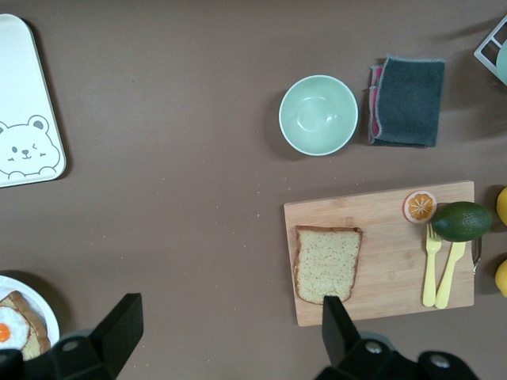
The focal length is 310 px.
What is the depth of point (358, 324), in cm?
58.7
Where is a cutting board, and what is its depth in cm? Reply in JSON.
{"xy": [391, 265], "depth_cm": 55.2}
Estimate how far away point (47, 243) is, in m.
0.565
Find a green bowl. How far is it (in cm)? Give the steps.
Location: (318, 116)
Edge pixels: (318, 75), (318, 155)
Apparent size = 155 − 75 = 80 px
True size ≈ 12.0 cm
Distance = focal length × true size / apparent size = 310 × 12.0 / 80 = 46.5 cm
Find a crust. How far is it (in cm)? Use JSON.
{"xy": [314, 229], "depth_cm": 52.8}
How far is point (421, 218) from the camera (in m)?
0.530
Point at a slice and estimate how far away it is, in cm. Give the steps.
Location: (328, 249)
Edge pixels: (295, 264), (357, 266)
Apparent size = √((357 − 295)² + (266 − 264)²) = 62 px
True size ≈ 10.8 cm
Distance = focal length × true size / apparent size = 310 × 10.8 / 62 = 54.0 cm
